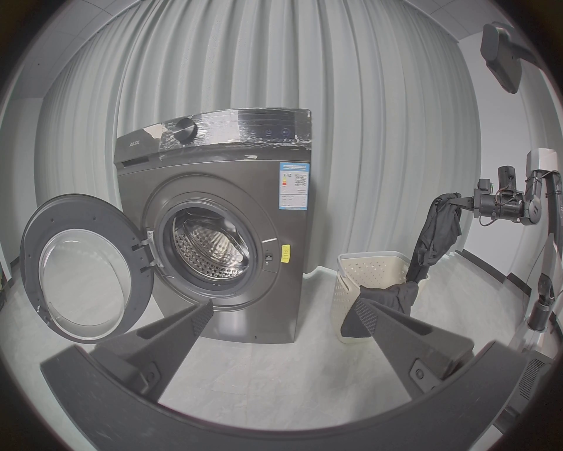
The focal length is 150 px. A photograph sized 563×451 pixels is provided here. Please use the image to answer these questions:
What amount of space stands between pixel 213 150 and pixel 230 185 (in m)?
0.09

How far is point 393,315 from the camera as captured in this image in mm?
64

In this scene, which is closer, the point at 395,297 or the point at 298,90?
the point at 395,297

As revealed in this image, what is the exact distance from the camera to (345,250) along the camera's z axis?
1.03 m

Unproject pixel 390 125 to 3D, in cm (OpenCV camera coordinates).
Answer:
(73.6, -67.3, 76.4)

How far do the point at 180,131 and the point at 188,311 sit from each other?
1.298 ft

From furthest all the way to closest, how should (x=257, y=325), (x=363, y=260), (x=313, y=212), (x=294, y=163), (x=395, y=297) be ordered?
(x=313, y=212), (x=363, y=260), (x=257, y=325), (x=395, y=297), (x=294, y=163)

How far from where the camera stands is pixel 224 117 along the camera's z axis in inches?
11.72

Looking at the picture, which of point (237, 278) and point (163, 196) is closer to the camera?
point (163, 196)

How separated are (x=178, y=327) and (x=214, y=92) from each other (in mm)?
1066

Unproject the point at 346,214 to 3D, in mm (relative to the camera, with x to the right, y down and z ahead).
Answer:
(436, -70, 967)

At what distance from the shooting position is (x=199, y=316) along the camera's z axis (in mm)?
78

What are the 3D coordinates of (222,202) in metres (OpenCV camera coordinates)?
(-0.152, -0.060, 0.376)

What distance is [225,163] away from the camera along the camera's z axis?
1.085ft

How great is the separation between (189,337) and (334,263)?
1.16 meters

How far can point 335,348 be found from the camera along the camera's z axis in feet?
1.80

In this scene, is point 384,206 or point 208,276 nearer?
point 208,276

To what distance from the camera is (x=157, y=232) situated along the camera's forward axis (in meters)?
0.40

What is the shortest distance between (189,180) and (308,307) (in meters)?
0.84

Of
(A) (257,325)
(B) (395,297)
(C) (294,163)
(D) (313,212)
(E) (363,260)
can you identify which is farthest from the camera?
(D) (313,212)

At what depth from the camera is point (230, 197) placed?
14.60 inches

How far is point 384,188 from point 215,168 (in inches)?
43.82

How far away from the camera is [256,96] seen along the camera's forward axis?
0.71 meters
